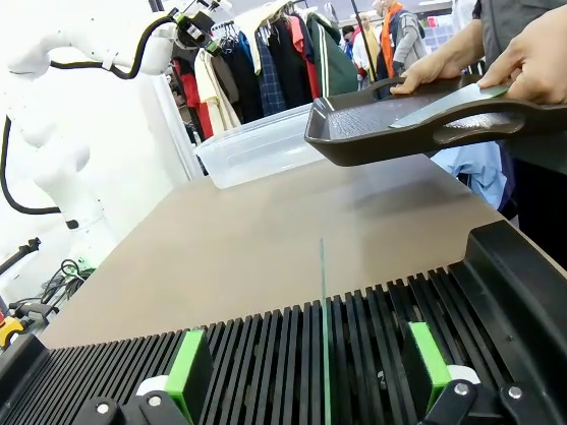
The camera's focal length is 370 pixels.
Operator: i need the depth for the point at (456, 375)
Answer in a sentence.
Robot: Its depth is about 9.5 cm.
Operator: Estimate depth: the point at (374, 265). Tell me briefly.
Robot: 31.5 cm or so.
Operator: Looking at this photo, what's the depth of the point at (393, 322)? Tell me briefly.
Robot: Looks like 23.1 cm.
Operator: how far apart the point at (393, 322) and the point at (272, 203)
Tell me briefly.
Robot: 37.7 cm or so.
